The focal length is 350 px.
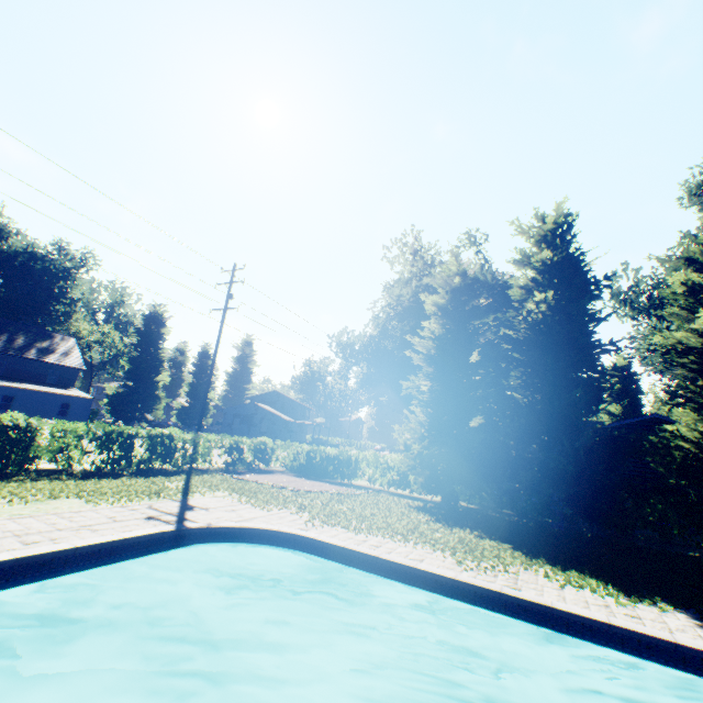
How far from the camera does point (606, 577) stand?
26.8ft

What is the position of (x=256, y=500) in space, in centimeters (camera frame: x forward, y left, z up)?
(1182, 320, -501)

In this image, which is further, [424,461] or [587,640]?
[424,461]

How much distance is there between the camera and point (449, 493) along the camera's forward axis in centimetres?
1541

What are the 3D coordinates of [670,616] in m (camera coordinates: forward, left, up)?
(6.46, -5.87, -4.88)

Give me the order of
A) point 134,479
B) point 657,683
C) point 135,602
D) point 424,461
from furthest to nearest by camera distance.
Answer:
point 424,461 → point 134,479 → point 135,602 → point 657,683

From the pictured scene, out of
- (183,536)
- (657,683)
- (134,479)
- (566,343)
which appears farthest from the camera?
(566,343)

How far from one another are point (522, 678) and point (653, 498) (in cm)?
1035

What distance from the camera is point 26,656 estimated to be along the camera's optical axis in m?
5.60

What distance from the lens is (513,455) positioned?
49.1ft

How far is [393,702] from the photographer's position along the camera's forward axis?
22.6ft

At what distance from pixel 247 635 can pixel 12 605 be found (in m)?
4.85

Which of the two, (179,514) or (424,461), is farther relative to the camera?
(424,461)

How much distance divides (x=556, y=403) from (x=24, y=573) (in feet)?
49.8

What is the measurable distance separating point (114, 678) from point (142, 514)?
305cm

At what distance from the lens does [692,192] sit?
26203mm

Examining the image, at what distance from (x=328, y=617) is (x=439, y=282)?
582 inches

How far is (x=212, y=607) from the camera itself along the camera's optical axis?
820 centimetres

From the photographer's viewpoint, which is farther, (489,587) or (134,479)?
(134,479)

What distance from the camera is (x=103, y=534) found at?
7.04m

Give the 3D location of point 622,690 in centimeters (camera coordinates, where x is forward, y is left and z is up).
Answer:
(557, -429, -537)

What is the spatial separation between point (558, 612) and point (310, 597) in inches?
203

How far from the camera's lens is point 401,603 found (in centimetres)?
731
